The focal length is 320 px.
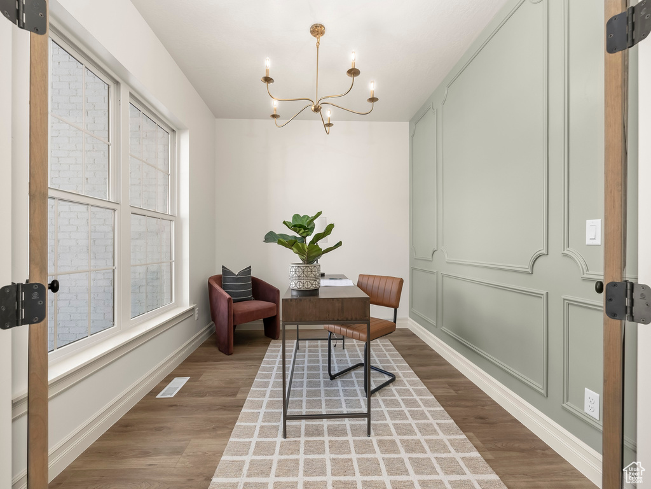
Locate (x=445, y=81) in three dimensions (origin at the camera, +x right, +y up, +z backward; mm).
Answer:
(1219, 1643, -3207)

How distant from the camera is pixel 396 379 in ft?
8.67

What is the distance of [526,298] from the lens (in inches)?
79.8

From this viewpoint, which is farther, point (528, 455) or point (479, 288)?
point (479, 288)

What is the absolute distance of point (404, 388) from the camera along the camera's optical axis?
2463mm

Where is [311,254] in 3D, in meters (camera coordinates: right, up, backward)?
(-0.09, -0.06, -2.03)

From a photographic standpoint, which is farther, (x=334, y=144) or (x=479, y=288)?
(x=334, y=144)

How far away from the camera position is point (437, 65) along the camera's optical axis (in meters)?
3.02

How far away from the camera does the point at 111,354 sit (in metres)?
1.97

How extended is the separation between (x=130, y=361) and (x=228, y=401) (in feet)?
2.41

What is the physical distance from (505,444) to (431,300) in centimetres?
188

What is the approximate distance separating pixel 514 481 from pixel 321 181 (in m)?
3.62

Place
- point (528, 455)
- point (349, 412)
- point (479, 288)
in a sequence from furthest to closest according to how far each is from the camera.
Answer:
point (479, 288) → point (349, 412) → point (528, 455)

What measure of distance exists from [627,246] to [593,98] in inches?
32.2

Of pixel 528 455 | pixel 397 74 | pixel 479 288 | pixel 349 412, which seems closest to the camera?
pixel 528 455

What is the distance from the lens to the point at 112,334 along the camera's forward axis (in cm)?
218

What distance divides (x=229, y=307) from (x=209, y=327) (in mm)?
882

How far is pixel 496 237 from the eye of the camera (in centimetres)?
233

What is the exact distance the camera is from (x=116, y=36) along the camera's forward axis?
2020 millimetres

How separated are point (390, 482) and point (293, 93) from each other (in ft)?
11.8

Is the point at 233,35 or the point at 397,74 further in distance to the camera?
the point at 397,74

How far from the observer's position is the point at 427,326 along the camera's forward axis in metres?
3.71

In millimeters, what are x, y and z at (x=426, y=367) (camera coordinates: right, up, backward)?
(935, -1128, -2922)
